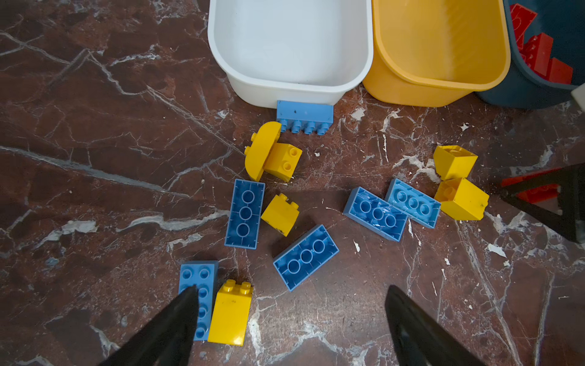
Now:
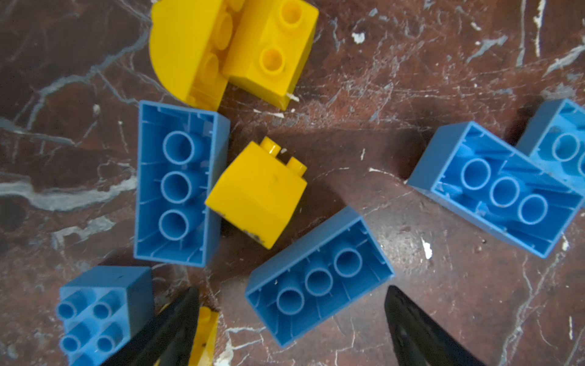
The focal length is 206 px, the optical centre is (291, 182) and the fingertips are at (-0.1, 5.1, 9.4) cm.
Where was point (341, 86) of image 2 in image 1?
[311, 172]
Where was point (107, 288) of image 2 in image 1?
[205, 264]
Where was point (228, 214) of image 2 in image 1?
[270, 221]
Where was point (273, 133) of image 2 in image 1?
[283, 191]
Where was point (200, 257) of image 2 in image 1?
[254, 244]
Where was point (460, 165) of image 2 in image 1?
[359, 203]
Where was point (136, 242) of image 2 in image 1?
[226, 238]
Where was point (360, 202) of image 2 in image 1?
[323, 223]
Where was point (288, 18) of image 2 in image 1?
[293, 154]
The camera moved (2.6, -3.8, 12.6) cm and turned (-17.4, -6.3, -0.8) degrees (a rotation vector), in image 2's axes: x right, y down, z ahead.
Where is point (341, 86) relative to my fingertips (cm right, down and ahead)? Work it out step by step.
Match in image 1: (311, 172)
Lens distortion: small, but non-square pixels can throw off triangulation
Depth by eye ≈ 10.6 cm
Right of the camera ≈ 2.6 cm
Down from the camera ≈ -4.6 cm
Offset = (right, down, depth) − fingertips = (2.6, -4.6, 10.6) − (-0.1, 5.1, 9.4) = (2.7, -9.7, 1.2) cm
If I closed now, would that point be between the fingertips? no
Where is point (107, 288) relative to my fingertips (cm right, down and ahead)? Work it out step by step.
Match in image 1: (205, 264)
Lens distortion: small
With the camera's turn undone = (205, 264) rotated by (17.4, 6.3, 0.8) degrees = (235, 195)
Shift in x = 235 − 107 = 128 px
Pixels from centre = 235 − 291 = -56 px
Depth = (focal length × move right − pixels from centre × move ahead) / shift = (206 × 2.6 − (-56) × 12.6) / 128 = (535.6 − (-705.6)) / 128 = 1241.2 / 128 = 9.7 cm
Right of the camera ≈ -8.7 cm
Down from the camera ≈ 4.7 cm
Offset = (right, down, depth) − fingertips = (-8.7, 4.7, 9.7) − (-0.1, 5.1, 9.4) = (-8.6, -0.4, 0.3) cm
If I closed now, would that point be between the fingertips? no
